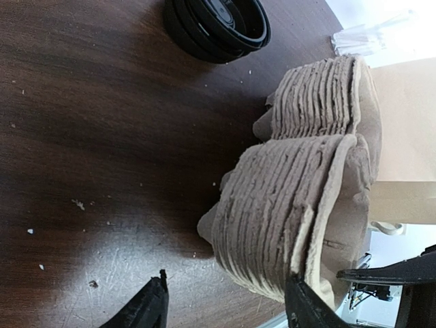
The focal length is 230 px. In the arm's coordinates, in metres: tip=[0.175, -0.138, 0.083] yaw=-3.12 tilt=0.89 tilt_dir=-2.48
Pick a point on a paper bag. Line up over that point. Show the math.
Paper bag: at (405, 130)
Going straight down, the gripper lands at: (150, 249)
Gap right in the image: about 0.225 m
Gap up in the image: about 0.103 m
Image right, in the arm's axes = (cos(yaw), sin(yaw)) = (cos(-3.12), sin(-3.12)) = (-1.000, -0.022)
Image up, in the arm's axes = (-sin(yaw), cos(yaw)) = (0.022, -1.000)
Move = gap right * image right + gap up * image up = 0.225 * (-1.000, -0.022) + 0.103 * (0.022, -1.000) = (-0.223, -0.108) m
Target = tip + move = (0.175, -0.138) + (-0.223, -0.108) = (-0.048, -0.246) m
Length of the move = sqrt((-0.223)^2 + (-0.108)^2) = 0.248 m
Lined up already (within 0.02 m)? 0.248 >= 0.02, so no
